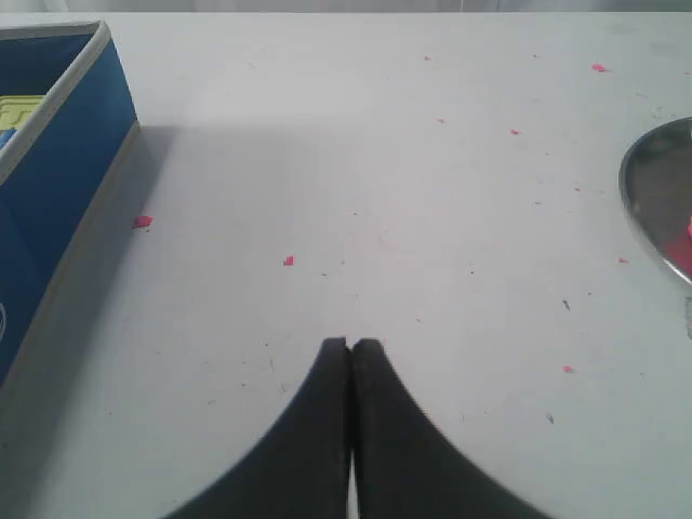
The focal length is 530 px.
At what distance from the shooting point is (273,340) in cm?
28.8

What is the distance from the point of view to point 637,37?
0.615m

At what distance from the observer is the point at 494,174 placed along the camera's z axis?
1.324 feet

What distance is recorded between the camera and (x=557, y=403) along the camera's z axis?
257 millimetres

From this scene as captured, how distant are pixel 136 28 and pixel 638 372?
642mm

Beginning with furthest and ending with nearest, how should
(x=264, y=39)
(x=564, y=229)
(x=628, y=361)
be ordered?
(x=264, y=39), (x=564, y=229), (x=628, y=361)

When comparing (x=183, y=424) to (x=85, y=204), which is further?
(x=85, y=204)

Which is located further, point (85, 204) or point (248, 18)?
point (248, 18)

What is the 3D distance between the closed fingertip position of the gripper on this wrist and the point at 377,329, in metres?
0.175

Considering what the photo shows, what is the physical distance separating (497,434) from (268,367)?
0.115 m

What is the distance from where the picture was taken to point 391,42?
61.3 cm

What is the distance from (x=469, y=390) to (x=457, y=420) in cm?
1.7

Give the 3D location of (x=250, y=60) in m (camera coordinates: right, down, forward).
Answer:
(-0.103, -0.189, 0.578)

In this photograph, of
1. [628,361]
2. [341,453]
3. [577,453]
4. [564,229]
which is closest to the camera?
[341,453]

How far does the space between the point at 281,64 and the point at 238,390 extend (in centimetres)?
40.0

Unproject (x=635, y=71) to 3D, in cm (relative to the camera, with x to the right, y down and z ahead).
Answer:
(29.1, -16.4, 54.1)

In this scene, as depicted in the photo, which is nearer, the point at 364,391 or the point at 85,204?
the point at 364,391

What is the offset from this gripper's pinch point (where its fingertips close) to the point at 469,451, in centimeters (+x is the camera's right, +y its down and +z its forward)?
(5.4, 6.5, 12.0)

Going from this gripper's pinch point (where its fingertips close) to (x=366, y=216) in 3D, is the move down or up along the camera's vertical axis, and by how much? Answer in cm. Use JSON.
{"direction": "up", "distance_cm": 4.4}

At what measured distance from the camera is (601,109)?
479 mm

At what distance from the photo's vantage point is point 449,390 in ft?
0.861

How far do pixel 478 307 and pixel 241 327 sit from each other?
13.3cm

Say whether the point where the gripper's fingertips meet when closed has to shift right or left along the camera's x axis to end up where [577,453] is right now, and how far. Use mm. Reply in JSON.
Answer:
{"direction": "right", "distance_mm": 101}

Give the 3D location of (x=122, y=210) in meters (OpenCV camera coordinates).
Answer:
(-0.157, -0.017, 0.377)

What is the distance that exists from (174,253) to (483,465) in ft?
0.719

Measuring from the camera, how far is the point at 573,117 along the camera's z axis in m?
0.469

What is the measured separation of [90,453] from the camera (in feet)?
0.793
